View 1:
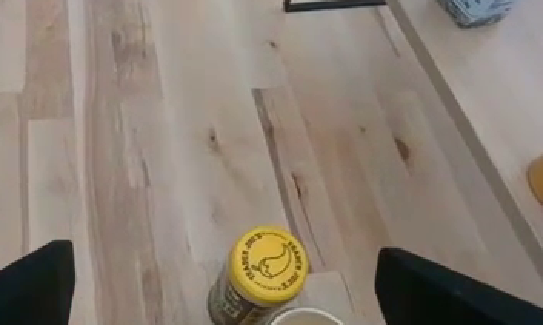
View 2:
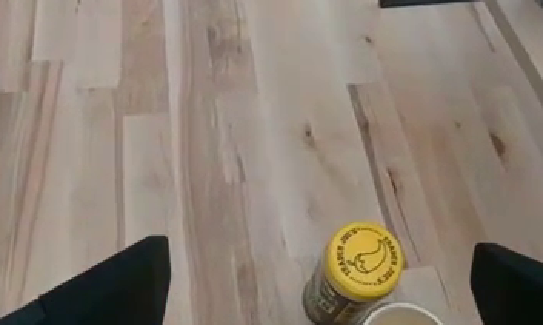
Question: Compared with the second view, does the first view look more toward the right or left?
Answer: Right.

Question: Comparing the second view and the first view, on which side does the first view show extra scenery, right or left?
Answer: Right.

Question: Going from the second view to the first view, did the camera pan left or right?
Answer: Right.

